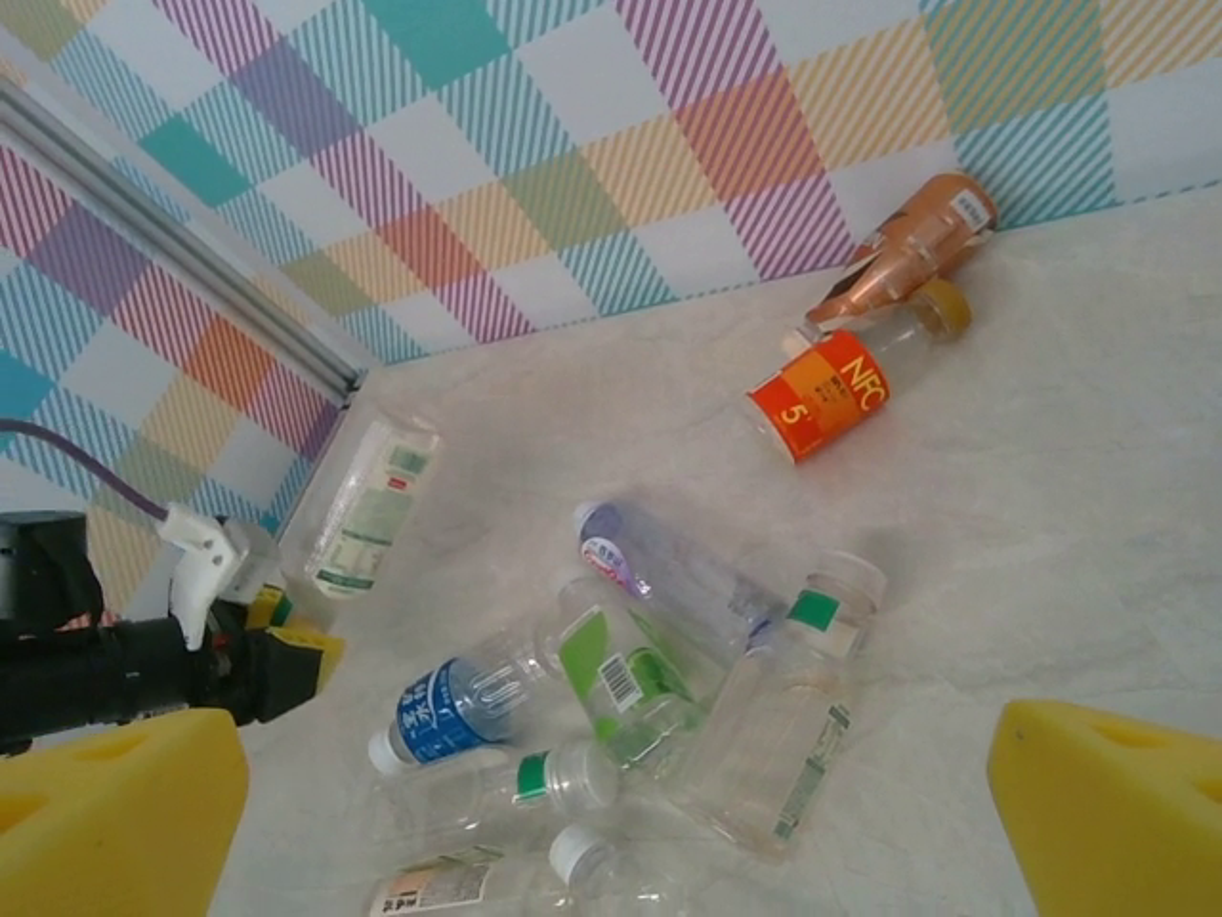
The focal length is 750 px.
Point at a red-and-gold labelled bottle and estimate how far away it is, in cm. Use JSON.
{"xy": [846, 377], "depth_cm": 47.4}
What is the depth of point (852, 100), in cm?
50.5
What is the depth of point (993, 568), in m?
0.411
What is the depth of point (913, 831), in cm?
36.2
